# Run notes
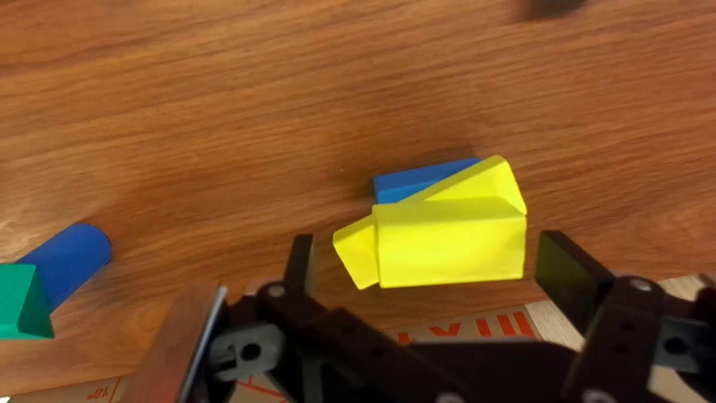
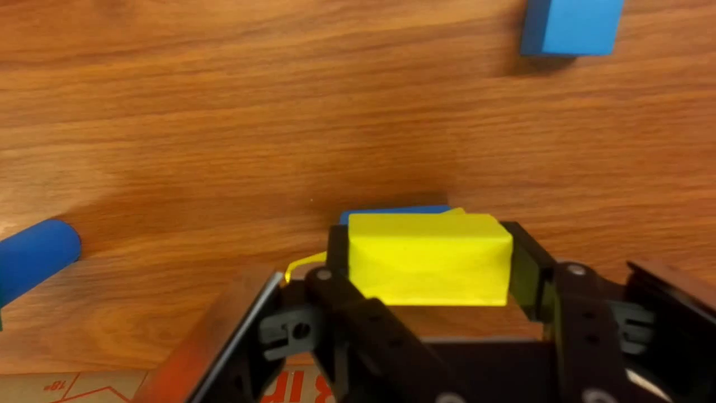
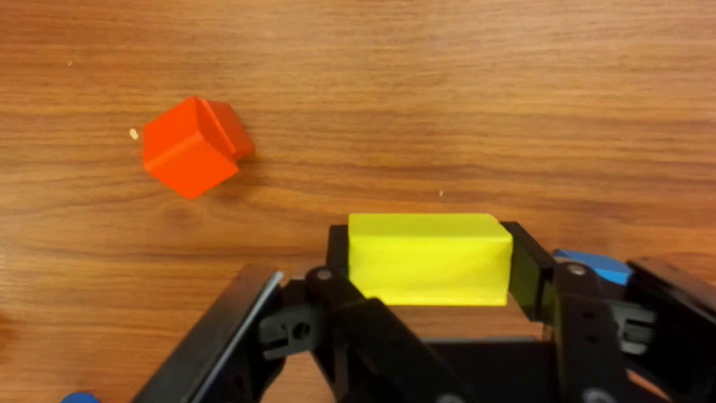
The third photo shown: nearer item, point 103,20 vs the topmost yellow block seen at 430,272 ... the topmost yellow block seen at 430,272
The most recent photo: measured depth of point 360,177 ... 22.1cm
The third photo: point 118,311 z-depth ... 24.6cm
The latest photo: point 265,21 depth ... 21.0cm
